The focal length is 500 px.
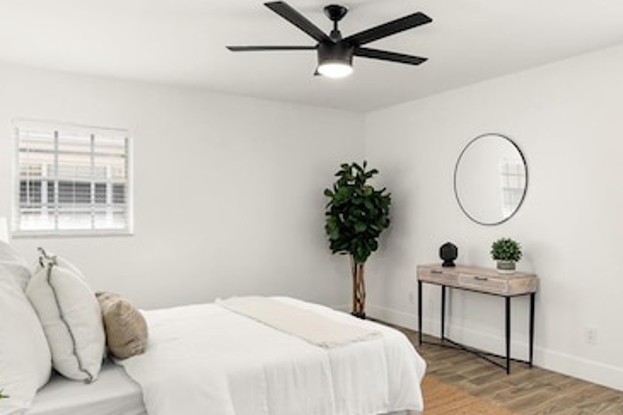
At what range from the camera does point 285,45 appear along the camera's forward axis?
3.79 metres

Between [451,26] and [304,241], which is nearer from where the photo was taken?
[451,26]

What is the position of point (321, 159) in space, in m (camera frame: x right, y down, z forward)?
(0.15, -0.57, 6.04)

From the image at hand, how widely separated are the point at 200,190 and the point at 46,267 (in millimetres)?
3044

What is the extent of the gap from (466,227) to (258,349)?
2.98 meters

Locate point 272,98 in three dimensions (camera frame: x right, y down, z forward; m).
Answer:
(-0.40, -1.20, 5.61)

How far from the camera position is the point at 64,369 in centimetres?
223

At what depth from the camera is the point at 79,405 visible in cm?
207

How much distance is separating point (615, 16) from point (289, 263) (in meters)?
4.00

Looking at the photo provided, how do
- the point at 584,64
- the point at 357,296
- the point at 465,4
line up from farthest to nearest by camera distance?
the point at 357,296, the point at 584,64, the point at 465,4

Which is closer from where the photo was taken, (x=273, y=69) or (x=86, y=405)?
(x=86, y=405)

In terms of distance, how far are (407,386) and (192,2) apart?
2.56 meters

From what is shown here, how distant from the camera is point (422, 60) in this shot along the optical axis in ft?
10.5

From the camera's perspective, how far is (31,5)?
3.24m

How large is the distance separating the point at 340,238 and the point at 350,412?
308 cm

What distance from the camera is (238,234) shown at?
5.52 metres

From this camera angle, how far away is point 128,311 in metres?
2.48

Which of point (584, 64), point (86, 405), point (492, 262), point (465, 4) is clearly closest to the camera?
point (86, 405)

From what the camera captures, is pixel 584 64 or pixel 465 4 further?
pixel 584 64

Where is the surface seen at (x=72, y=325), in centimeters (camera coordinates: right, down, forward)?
(-101, 51, 226)

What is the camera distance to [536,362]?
4.12 metres

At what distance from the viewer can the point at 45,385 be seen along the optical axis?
217 centimetres

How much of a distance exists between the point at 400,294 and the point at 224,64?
126 inches
